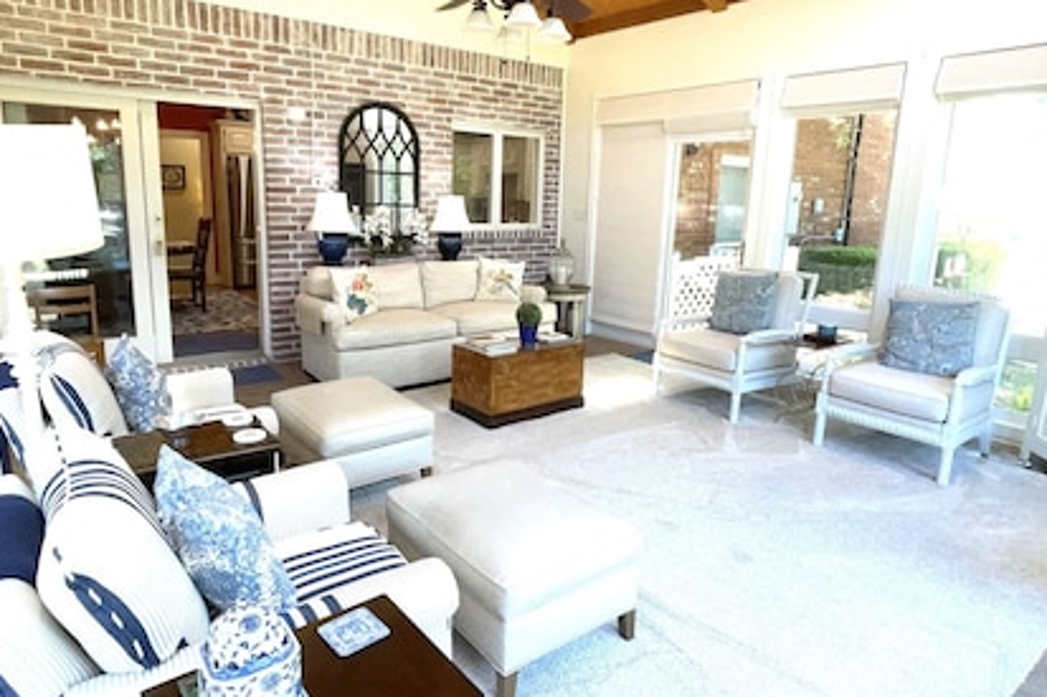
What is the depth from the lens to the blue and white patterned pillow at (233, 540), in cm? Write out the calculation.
Edges: (167, 447), (258, 607)
True size across the line of sight: about 37.7 cm
Apparent size = sqrt((258 - 167)^2 + (607 - 447)^2) = 184 px
Focal length: about 690 px
Depth = focal length * true size / apparent size = 690 * 37.7 / 184 = 141.4 cm
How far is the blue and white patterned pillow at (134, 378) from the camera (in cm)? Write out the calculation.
Edges: (119, 337), (158, 428)
True size across the line of sight: about 38.1 cm
Apparent size = sqrt((158 - 119)^2 + (428 - 337)^2) = 99 px
Depth = focal length * true size / apparent size = 690 * 38.1 / 99 = 265.5 cm
